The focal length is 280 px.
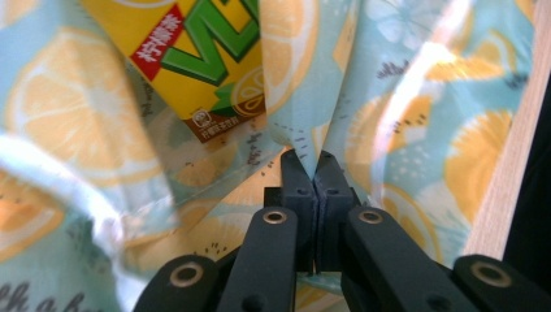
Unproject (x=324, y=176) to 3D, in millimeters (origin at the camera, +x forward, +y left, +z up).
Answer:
(87, -15, -6)

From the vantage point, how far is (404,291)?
0.049 metres

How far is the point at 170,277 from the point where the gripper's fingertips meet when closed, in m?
0.068

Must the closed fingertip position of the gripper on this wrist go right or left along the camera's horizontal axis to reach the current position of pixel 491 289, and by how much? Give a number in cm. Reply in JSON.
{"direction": "right", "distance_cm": 3.0}

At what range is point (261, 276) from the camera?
53 millimetres

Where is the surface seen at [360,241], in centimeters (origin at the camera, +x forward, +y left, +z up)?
(6.4, -1.9, -1.9)

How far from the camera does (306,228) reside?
7.9 cm

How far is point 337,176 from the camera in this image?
8.7cm

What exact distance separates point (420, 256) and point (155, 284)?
0.052m

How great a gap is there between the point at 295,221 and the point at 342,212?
0.016 m

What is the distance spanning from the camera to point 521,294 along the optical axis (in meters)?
0.050

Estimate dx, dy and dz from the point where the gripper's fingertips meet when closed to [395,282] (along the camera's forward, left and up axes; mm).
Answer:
(-62, -12, -16)

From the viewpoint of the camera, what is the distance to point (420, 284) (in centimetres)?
5.0

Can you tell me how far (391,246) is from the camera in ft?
0.199

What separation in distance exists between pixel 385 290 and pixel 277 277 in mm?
21

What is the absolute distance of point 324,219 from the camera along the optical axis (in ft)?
0.259

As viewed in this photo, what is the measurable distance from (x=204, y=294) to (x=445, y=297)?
0.042 metres

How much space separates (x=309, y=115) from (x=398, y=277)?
0.182 feet

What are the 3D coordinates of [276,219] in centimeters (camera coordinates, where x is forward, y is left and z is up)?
(7.2, 0.0, -1.6)

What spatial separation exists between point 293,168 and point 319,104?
0.023 meters

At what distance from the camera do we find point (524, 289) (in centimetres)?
5.1
